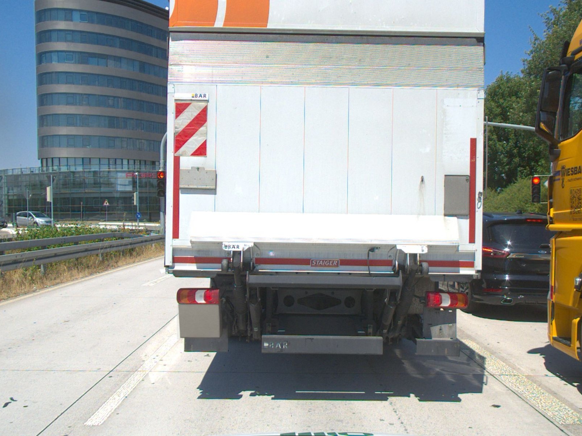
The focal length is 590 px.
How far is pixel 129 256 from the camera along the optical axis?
65.4ft

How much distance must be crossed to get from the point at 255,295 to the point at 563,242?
3.36 m

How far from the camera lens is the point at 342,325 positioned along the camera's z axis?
5183mm

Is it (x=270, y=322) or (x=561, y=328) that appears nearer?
(x=270, y=322)

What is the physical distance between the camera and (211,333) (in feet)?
16.5

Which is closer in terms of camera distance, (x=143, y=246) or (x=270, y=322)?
(x=270, y=322)

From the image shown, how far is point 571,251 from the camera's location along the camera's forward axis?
18.1ft

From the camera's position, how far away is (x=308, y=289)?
16.7 feet

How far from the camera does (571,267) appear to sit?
5.52 meters

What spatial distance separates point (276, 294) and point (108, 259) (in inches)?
565

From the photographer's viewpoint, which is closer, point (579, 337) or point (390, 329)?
point (390, 329)

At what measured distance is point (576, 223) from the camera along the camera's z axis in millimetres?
5513

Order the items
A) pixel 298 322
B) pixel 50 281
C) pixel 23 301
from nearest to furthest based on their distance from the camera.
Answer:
pixel 298 322 < pixel 23 301 < pixel 50 281

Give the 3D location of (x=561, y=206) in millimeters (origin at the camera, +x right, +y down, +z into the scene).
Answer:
(2703, -112, 5856)

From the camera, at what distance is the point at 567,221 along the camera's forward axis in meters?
5.70

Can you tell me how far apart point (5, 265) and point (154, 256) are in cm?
965

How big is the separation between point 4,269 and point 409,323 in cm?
907

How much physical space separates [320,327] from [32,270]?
1072 centimetres

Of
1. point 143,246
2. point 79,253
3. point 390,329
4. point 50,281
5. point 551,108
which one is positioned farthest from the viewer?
point 143,246

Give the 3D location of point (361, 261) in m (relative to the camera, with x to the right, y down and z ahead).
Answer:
(0.56, 0.33, 4.67)

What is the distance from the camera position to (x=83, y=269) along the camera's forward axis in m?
15.4

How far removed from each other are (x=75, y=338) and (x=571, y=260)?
5744 millimetres

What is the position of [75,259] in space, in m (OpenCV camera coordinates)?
(-5.74, 1.06, 15.69)
